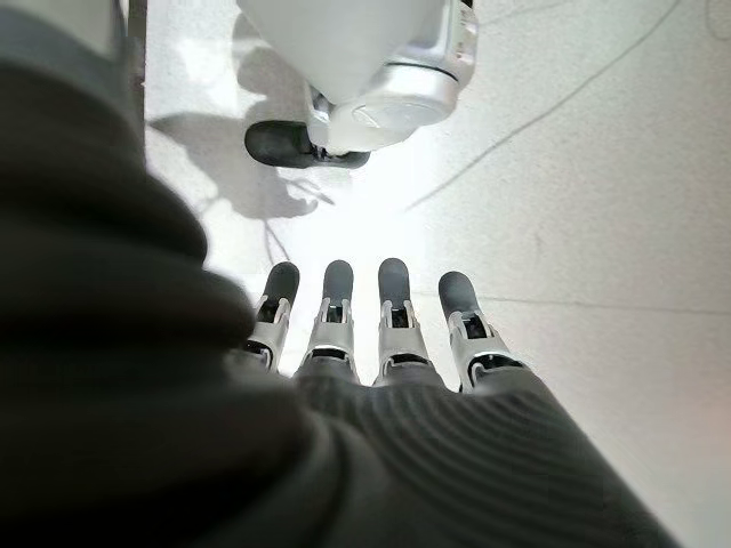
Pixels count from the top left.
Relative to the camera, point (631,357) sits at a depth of fifty-eight centimetres.
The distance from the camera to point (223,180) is fifty centimetres.
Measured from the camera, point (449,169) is fifty-two centimetres away.
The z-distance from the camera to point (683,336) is fifty-nine centimetres.
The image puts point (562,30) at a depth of fifty-three centimetres.
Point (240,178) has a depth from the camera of fifty centimetres.
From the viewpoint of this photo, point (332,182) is fifty-one centimetres away.
